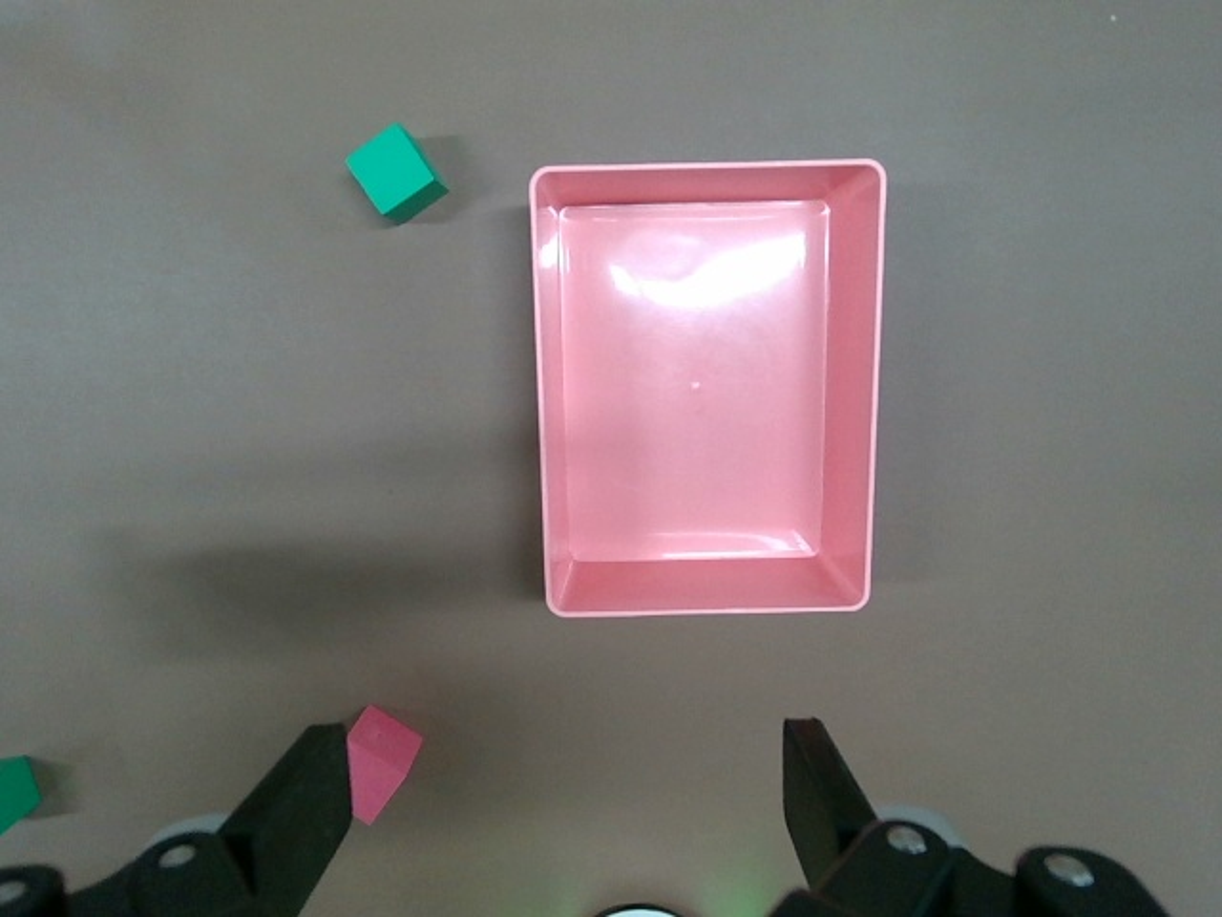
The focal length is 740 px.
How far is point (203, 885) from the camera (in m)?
0.096
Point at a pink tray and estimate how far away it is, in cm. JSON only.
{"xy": [711, 295], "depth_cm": 60.8}
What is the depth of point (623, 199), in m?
0.580
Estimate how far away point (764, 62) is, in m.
0.574
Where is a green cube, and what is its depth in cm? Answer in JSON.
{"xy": [388, 167], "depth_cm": 54.4}
